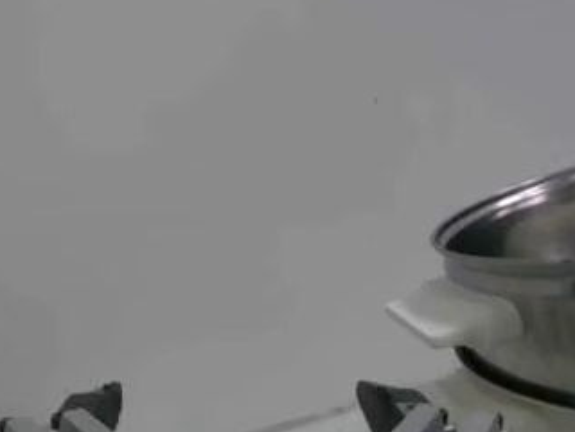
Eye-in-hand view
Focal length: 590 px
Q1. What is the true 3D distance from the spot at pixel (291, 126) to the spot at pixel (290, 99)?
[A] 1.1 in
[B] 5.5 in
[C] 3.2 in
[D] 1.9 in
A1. [A] 1.1 in

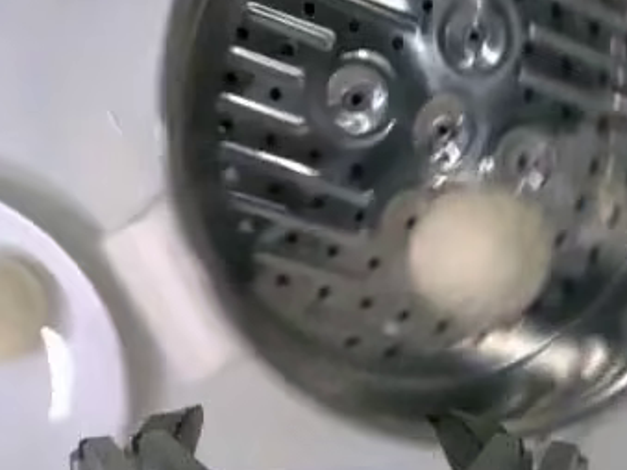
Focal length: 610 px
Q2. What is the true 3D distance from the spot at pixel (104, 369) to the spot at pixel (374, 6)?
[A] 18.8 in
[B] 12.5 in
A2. [B] 12.5 in

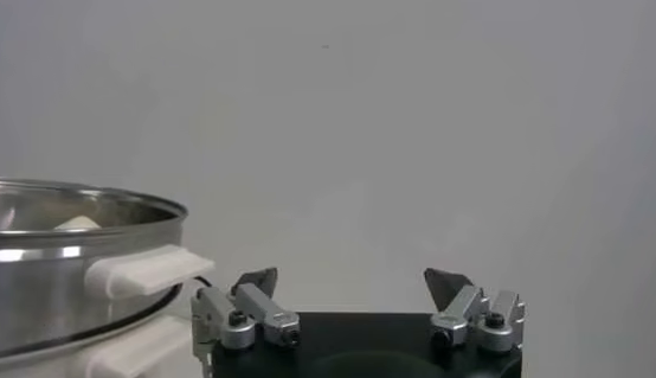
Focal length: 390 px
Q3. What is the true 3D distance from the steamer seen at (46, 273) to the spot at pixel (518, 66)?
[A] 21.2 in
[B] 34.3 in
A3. [A] 21.2 in

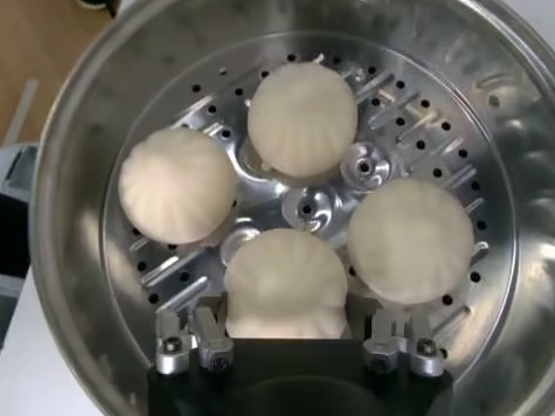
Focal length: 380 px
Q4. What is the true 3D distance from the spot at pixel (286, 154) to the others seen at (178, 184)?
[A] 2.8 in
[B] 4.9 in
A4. [A] 2.8 in

